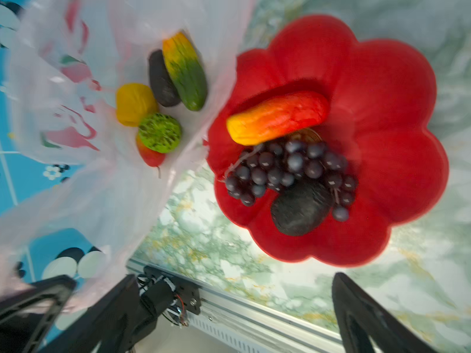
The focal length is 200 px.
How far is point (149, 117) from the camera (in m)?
0.332
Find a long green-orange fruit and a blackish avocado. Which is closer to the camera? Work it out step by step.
Long green-orange fruit: pixel (182, 61), depth ≈ 28.9 cm
Blackish avocado: pixel (301, 206), depth ≈ 21.8 cm
Compare the depths: 21.8 < 28.9
Answer: blackish avocado
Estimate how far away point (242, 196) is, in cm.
24.9
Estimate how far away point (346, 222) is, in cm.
23.1
